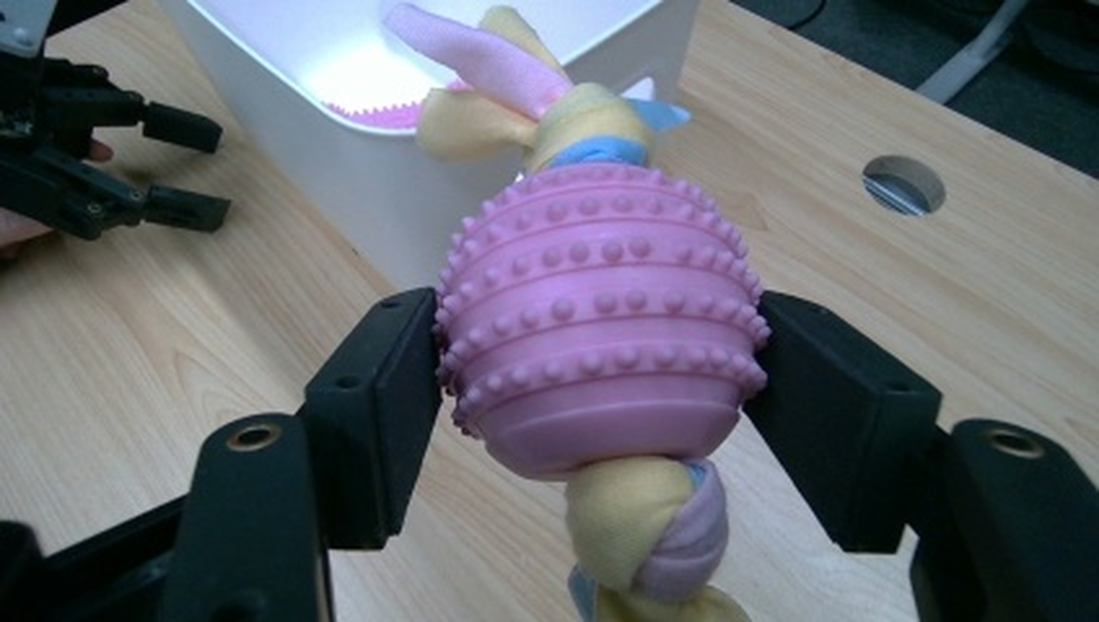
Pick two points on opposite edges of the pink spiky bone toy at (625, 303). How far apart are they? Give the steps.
Physical size ≈ 5.1 cm
Opposite edges: (439, 332), (757, 283)
Apparent size = sqrt((757 - 439)^2 + (332 - 283)^2) = 322 px
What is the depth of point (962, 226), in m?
0.34
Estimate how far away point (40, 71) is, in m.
0.27
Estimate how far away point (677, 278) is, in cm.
8.0
